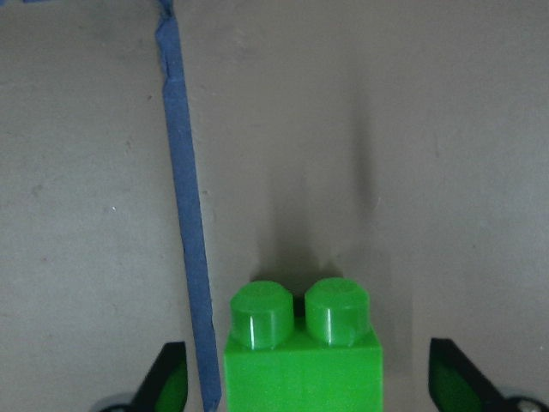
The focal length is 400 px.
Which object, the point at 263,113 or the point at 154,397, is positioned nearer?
the point at 154,397

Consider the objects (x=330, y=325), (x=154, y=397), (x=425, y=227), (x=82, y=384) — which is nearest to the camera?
(x=154, y=397)

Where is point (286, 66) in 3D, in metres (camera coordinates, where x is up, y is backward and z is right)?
(0.058, -0.164, 0.004)

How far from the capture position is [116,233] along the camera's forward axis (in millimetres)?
180

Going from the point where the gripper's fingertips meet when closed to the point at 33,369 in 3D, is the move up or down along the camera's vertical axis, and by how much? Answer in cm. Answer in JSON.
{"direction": "down", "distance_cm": 2.3}

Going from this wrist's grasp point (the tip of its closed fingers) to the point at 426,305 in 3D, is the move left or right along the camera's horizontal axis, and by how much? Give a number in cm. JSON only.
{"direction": "right", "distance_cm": 5.8}

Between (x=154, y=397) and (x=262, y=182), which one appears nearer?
(x=154, y=397)

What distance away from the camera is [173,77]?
165 mm

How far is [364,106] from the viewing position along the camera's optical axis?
0.167 metres

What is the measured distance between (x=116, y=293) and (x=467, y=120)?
17.4 cm

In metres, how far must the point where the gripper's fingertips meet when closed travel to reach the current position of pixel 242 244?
0.053

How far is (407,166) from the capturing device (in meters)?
0.172

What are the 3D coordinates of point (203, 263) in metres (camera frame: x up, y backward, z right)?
(-0.026, -0.183, -0.033)

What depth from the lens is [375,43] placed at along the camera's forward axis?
0.161m

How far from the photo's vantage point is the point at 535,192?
173mm

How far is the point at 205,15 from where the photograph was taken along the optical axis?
160 millimetres

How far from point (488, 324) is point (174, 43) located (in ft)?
0.619

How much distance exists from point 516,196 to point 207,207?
0.136 m

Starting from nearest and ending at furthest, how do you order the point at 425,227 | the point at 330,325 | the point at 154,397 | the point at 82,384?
the point at 154,397 → the point at 330,325 → the point at 425,227 → the point at 82,384

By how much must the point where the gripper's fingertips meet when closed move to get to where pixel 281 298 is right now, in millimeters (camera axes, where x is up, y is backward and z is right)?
(21, -2, -10)

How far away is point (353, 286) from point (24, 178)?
15.2cm

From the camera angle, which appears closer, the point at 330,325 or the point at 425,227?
the point at 330,325

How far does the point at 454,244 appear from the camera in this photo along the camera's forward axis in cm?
17.9

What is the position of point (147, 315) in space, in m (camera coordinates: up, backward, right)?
(-0.051, -0.189, -0.061)

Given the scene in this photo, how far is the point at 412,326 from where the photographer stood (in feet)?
0.617

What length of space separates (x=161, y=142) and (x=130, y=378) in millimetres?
118

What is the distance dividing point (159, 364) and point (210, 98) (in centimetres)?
10.4
